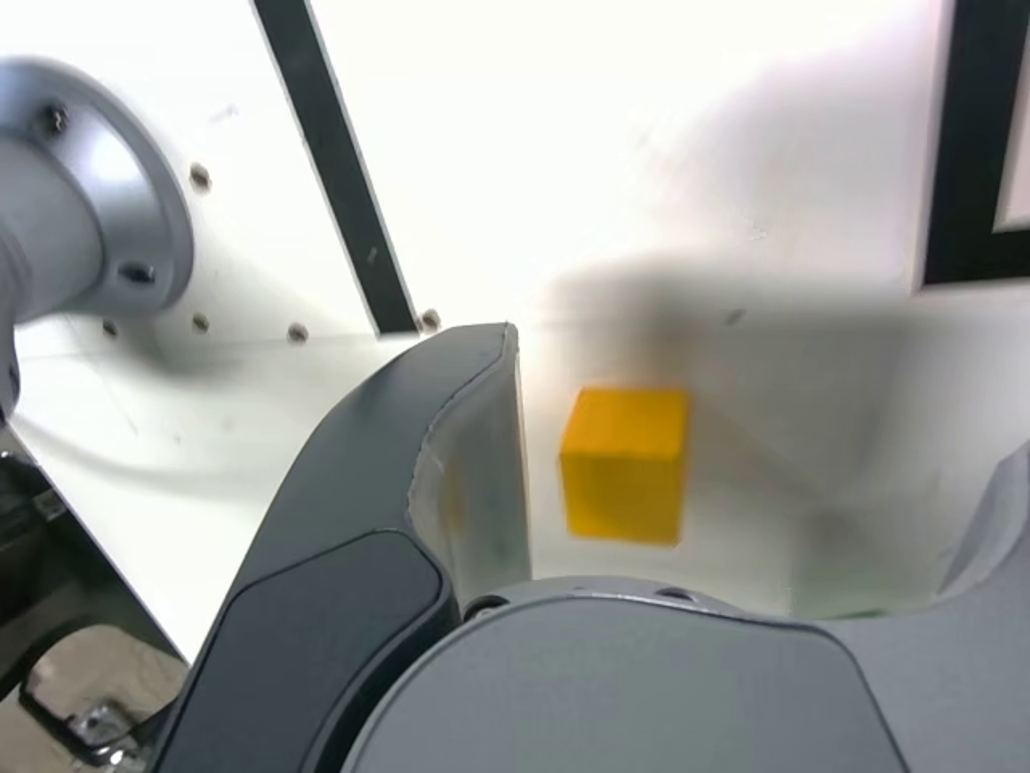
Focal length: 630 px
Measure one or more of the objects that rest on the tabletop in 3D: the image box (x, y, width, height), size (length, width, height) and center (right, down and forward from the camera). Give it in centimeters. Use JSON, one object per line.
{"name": "yellow cube", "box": [560, 388, 129, 156], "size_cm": [4.0, 3.8, 4.1], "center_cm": [4.1, 2.6, 22.8]}

